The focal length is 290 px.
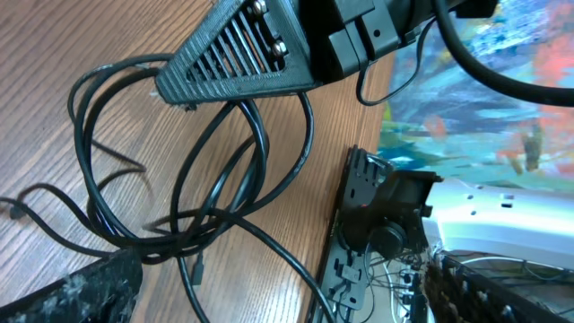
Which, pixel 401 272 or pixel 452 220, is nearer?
pixel 452 220

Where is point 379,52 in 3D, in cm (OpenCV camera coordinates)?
(3.9, -4.6, 12.3)

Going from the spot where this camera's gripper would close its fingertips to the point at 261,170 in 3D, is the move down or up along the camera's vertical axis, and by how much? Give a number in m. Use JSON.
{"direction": "up", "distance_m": 0.029}

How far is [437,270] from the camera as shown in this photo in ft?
0.29

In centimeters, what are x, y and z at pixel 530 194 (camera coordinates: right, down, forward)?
(21.3, 2.8, 25.3)

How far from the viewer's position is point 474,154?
101.9 cm

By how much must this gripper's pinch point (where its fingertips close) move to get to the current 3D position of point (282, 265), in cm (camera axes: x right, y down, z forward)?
(-0.6, 10.5, 29.6)

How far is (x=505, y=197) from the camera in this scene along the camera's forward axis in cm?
25.9

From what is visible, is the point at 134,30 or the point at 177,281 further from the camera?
the point at 134,30

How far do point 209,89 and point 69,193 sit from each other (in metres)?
0.27

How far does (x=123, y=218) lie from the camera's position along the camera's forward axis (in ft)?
1.07

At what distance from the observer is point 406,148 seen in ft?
3.67

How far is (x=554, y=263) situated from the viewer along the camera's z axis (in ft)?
0.78

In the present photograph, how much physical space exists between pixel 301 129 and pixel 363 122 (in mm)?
143

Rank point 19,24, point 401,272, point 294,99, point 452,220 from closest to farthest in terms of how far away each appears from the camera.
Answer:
point 452,220
point 19,24
point 294,99
point 401,272

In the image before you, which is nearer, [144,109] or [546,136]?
[144,109]

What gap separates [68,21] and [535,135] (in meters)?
1.14

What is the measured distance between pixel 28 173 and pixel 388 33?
367 mm

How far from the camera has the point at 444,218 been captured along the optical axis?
0.896 feet

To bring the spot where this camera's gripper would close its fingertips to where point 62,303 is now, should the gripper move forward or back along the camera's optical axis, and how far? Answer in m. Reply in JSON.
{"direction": "back", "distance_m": 0.033}

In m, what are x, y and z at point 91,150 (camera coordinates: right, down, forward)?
(-0.228, -0.014, 0.336)

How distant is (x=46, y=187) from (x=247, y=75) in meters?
0.29

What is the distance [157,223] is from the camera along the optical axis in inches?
13.38

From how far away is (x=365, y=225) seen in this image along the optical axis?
0.35 metres

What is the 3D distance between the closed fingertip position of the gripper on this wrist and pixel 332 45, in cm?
8.8

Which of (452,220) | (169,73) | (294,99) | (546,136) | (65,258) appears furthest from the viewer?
(546,136)

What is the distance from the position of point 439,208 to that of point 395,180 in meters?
0.06
